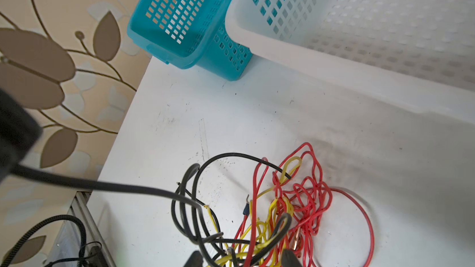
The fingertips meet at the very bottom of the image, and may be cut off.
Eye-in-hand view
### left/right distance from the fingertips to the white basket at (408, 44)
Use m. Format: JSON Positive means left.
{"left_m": -0.175}

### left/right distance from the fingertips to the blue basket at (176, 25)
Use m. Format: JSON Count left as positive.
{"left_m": 0.131}

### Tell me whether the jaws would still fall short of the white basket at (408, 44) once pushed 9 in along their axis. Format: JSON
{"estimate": false}

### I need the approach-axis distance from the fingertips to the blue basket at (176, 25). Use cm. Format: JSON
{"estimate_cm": 41.0}

